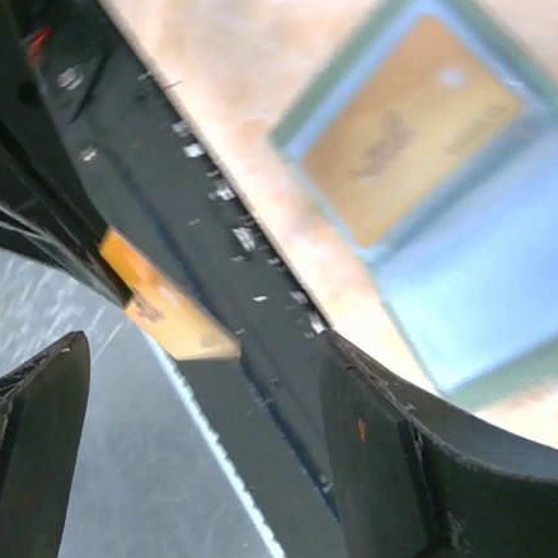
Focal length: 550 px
Teleop here — fingers closer to the tan-gold credit card at (x=163, y=310) or the gold card at (x=432, y=107)? The tan-gold credit card
